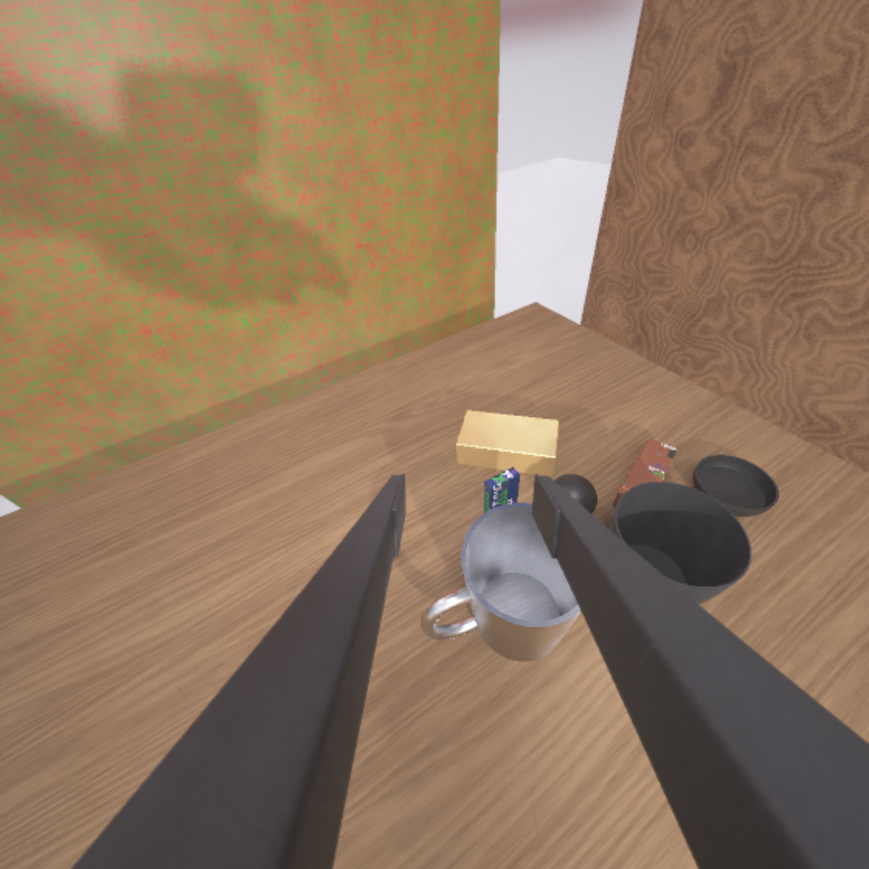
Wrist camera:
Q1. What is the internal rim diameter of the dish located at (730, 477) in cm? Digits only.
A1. 6

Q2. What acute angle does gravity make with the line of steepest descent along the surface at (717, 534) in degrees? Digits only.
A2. 6

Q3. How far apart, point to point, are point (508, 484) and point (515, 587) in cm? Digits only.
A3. 8

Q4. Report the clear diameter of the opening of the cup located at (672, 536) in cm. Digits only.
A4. 8

